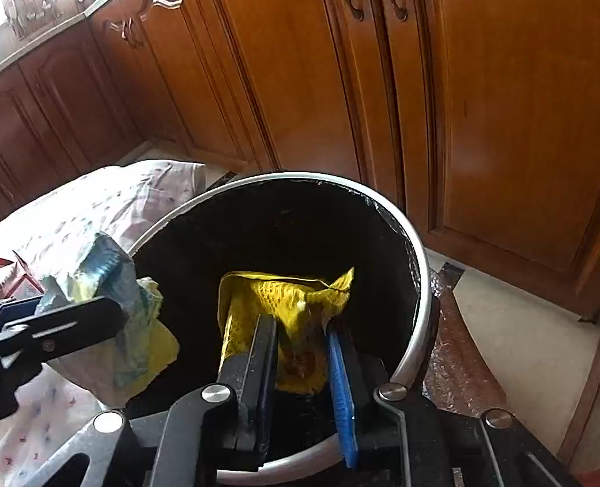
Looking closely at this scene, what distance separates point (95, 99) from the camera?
1282mm

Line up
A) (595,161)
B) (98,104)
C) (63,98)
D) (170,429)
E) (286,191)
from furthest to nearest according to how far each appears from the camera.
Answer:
(98,104), (63,98), (595,161), (286,191), (170,429)

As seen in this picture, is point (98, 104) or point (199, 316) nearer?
point (199, 316)

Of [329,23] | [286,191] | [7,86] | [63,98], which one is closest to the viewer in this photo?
[286,191]

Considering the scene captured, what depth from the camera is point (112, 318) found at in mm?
133

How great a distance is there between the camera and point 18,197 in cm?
118.7

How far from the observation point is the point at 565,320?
56.3 centimetres

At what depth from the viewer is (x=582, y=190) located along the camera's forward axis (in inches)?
15.30

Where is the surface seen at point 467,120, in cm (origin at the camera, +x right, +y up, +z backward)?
(25.1, 18.2, -46.7)

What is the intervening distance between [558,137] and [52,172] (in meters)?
1.715

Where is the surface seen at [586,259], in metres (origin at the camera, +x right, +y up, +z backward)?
(0.475, -0.030, -0.447)

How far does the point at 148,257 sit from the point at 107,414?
185 millimetres

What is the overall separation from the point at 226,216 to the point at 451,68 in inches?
15.22

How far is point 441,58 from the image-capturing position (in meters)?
0.424

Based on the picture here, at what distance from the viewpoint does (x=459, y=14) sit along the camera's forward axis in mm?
355

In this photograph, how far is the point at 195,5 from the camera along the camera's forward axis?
0.658 m

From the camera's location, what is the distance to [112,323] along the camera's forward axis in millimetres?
133

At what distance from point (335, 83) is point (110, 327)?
22.74 inches

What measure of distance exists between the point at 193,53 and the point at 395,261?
85.0 cm

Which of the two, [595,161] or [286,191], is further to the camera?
[595,161]

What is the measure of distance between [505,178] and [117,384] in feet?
1.833

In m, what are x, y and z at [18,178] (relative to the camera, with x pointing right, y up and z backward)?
(-1.216, 0.273, -1.157)

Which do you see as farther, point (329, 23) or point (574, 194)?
point (329, 23)
